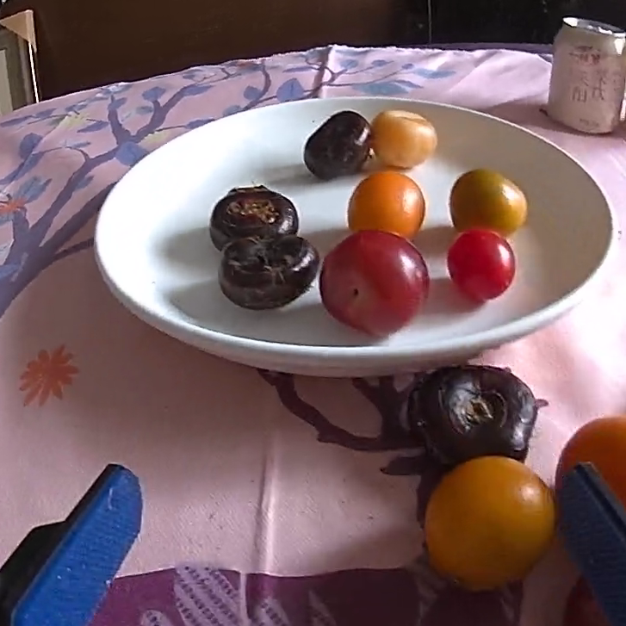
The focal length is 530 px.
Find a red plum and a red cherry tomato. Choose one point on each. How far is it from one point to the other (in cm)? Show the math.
Red plum: at (375, 281), depth ≈ 18.6 cm
Red cherry tomato: at (481, 265), depth ≈ 20.8 cm
Difference in the image plane ≈ 4.5 cm
Depth difference = 20.8 − 18.6 = 2.2 cm
Total distance = √(difference in the image plane² + depth difference²) = √(4.5² + 2.2²) = 5.0 cm
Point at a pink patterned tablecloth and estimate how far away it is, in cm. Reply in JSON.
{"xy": [270, 621], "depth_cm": 13.5}
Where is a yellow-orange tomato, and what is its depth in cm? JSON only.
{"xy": [490, 522], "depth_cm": 12.6}
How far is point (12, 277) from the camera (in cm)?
26.3
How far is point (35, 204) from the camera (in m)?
0.325
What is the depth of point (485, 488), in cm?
13.1
